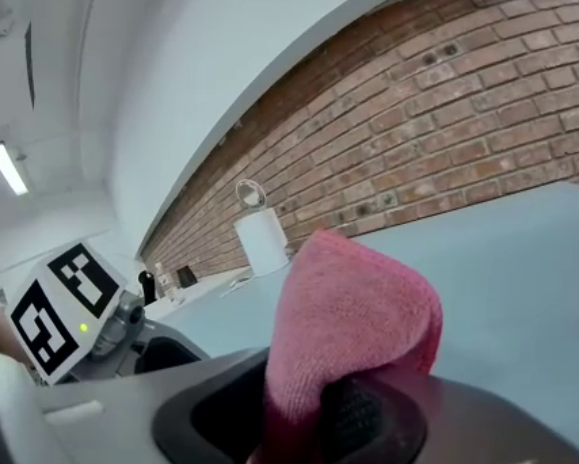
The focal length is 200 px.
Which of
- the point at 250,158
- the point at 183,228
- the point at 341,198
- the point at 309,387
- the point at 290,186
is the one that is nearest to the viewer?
the point at 309,387

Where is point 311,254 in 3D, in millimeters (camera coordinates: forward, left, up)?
(109, -12, -12)

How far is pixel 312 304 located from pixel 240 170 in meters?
1.003

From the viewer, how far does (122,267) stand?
119.97 inches

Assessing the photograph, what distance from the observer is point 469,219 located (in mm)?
378

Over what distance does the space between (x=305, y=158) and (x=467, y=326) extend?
72.8 centimetres

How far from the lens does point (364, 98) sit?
57.1cm

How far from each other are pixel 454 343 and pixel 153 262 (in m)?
3.372

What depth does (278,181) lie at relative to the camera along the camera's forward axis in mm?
871

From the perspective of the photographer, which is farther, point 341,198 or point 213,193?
point 213,193

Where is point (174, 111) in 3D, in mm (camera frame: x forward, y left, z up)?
(1032, 667, 705)

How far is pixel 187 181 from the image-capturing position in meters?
1.297

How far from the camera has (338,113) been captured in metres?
0.636

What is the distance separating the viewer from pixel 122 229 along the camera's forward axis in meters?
3.015

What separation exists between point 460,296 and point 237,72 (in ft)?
3.059

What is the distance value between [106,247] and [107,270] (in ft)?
13.570

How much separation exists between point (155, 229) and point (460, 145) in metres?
2.703

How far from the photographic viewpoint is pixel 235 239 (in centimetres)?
118.7

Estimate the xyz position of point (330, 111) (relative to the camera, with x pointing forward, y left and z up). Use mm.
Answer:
(652, -137, 414)

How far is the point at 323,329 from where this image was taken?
0.079 m

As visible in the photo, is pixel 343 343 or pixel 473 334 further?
pixel 473 334

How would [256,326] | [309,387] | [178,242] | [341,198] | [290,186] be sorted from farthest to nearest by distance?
[178,242] → [290,186] → [341,198] → [256,326] → [309,387]

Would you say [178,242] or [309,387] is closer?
[309,387]
